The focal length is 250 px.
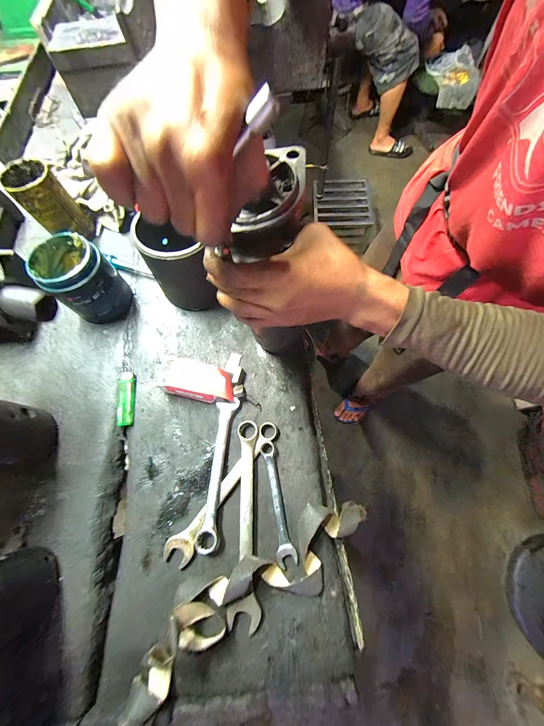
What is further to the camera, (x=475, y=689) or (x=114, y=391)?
(x=475, y=689)

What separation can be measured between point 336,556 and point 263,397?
22.1 cm

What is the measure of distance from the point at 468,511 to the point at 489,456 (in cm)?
25.8

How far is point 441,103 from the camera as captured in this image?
1568 mm

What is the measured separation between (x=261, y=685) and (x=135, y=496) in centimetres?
24.2

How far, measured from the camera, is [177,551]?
1.002ft

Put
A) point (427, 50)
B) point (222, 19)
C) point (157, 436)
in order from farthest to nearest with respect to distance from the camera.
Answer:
1. point (427, 50)
2. point (157, 436)
3. point (222, 19)

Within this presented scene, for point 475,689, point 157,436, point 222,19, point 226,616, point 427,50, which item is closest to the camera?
point 222,19

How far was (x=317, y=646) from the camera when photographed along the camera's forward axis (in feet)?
0.889

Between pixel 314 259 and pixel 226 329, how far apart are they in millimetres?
235

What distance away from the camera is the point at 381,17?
1284 millimetres

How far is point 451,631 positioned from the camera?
92.3cm

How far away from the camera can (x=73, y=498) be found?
1.072ft

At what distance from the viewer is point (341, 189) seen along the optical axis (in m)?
1.376

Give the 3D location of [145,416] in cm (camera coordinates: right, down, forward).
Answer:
(-18.5, 7.9, 36.9)

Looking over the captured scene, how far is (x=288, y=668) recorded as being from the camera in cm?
26.4

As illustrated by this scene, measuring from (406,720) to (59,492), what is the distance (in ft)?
4.262

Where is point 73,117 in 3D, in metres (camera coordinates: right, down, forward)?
(-0.512, -0.632, 0.649)

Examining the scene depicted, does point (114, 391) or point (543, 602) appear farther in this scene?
point (543, 602)

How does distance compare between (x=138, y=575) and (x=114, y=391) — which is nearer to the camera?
(x=138, y=575)

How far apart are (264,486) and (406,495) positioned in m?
0.992

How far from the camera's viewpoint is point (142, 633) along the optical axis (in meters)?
0.280

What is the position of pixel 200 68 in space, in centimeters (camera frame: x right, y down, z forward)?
(-3.8, -15.9, 13.6)
